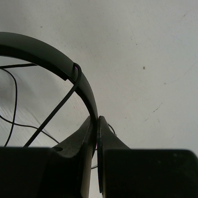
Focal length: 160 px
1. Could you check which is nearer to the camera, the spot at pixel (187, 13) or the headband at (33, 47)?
headband at (33, 47)
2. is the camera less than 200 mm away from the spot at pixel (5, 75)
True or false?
false
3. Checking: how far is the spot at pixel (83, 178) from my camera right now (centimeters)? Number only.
6.1
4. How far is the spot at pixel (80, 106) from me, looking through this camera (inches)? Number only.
13.4
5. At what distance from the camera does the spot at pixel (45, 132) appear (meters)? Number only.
0.328
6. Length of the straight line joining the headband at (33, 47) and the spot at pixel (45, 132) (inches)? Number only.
10.1
